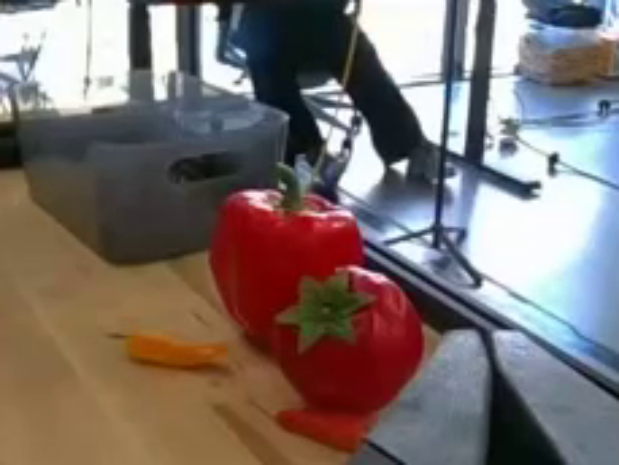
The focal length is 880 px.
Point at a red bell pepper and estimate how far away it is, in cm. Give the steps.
Location: (287, 239)
Endpoints: (221, 297), (326, 203)
Size in pixels = √((326 − 221)² + (297 − 203)²) = 141 px
True size ≈ 7.7 cm
Distance = focal length × true size / size in pixels = 880 × 7.7 / 141 = 48.1 cm
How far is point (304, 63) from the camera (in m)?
3.13
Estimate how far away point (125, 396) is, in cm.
41.9
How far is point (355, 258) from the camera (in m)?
0.45
